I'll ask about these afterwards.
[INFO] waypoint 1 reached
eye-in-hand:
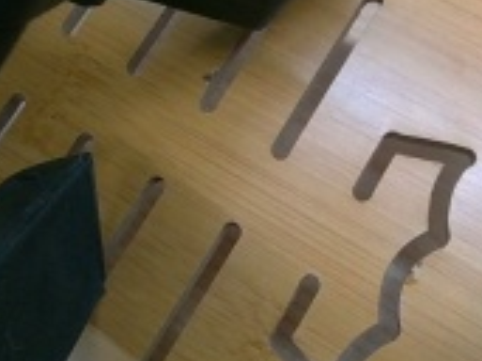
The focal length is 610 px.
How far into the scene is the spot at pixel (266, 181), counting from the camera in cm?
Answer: Measured from the camera, the spot at pixel (266, 181) is 9.4 centimeters away.
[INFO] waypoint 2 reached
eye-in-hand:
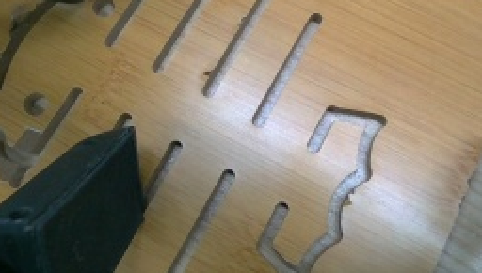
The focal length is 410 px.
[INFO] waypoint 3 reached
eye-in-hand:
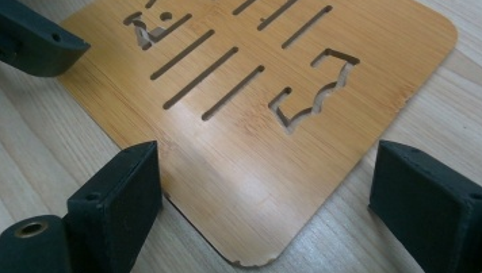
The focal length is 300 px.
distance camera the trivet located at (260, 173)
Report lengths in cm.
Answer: The trivet located at (260, 173) appears at a camera distance of 10.7 centimeters.
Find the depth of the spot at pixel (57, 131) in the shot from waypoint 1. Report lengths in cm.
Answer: Measured from the camera, the spot at pixel (57, 131) in the shot from waypoint 1 is 10.3 centimeters away.
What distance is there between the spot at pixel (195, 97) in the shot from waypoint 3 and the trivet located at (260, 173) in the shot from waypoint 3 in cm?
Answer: From the spot at pixel (195, 97) in the shot from waypoint 3 to the trivet located at (260, 173) in the shot from waypoint 3 it is 4.1 centimeters.
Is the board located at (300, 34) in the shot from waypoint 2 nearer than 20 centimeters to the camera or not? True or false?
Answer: true
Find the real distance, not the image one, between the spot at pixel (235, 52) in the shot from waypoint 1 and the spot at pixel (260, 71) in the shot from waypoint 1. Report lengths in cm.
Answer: As the crow flies, the spot at pixel (235, 52) in the shot from waypoint 1 to the spot at pixel (260, 71) in the shot from waypoint 1 is 0.6 centimeters.
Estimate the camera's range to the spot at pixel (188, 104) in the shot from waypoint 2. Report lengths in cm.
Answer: The distance between the lens and the spot at pixel (188, 104) in the shot from waypoint 2 is 10.8 centimeters.
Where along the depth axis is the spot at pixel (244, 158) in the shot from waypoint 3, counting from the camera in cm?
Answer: The camera is separated from the spot at pixel (244, 158) in the shot from waypoint 3 by 11.0 centimeters.
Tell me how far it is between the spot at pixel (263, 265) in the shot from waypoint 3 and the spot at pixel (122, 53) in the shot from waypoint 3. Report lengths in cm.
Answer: From the spot at pixel (263, 265) in the shot from waypoint 3 to the spot at pixel (122, 53) in the shot from waypoint 3 it is 10.5 centimeters.
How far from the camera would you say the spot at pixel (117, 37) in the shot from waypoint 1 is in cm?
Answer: The camera is separated from the spot at pixel (117, 37) in the shot from waypoint 1 by 10.4 centimeters.
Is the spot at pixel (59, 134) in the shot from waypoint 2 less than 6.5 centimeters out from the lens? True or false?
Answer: false
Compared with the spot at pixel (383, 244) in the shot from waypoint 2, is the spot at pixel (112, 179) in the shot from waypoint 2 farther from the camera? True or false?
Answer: false
